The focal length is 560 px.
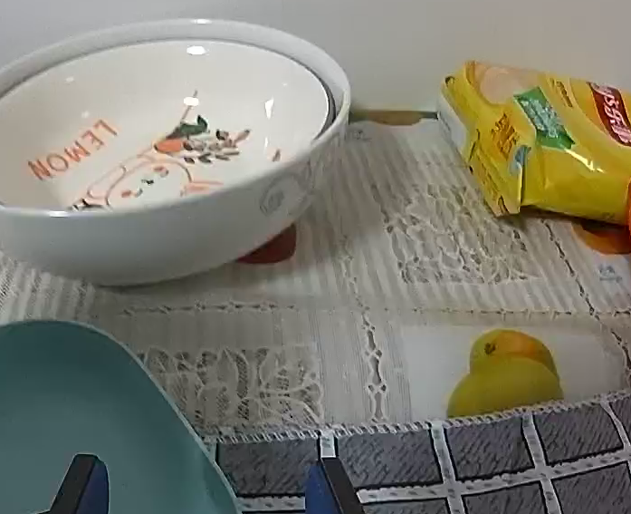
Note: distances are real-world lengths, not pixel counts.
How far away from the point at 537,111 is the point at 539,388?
152 millimetres

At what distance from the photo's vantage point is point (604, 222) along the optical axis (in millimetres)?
313

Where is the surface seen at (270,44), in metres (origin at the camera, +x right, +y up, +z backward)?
(-0.022, 0.121, -0.303)

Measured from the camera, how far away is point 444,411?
20.4 cm

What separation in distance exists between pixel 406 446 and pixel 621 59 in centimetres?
36.9

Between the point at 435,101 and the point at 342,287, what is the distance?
20.1 centimetres

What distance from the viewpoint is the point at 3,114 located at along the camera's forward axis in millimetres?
262

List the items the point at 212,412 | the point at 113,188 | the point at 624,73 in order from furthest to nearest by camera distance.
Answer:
the point at 624,73, the point at 113,188, the point at 212,412

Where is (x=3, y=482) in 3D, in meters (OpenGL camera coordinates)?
(-0.106, -0.077, -0.159)

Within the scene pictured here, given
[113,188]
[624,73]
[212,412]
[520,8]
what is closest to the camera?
[212,412]

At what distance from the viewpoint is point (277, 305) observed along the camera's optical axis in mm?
234

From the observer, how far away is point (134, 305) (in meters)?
0.228

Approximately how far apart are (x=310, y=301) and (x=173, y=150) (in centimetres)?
12.8

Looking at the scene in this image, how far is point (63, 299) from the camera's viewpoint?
9.22 inches

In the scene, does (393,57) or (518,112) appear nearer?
(518,112)

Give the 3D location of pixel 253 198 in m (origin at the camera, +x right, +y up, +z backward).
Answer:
(-0.021, 0.021, -0.196)

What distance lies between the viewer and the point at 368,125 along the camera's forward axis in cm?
36.2

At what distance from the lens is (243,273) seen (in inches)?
9.98

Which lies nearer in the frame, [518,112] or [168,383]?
[168,383]

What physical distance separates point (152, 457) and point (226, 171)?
165mm

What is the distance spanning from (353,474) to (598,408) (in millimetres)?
111

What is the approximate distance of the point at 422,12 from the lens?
0.347m

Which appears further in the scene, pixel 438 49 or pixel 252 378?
pixel 438 49
